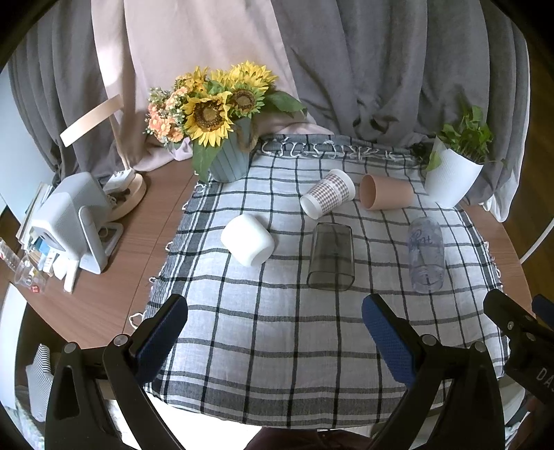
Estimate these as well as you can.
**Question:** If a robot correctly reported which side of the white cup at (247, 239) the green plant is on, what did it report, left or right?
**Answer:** right

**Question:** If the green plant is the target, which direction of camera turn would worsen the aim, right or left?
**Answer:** left

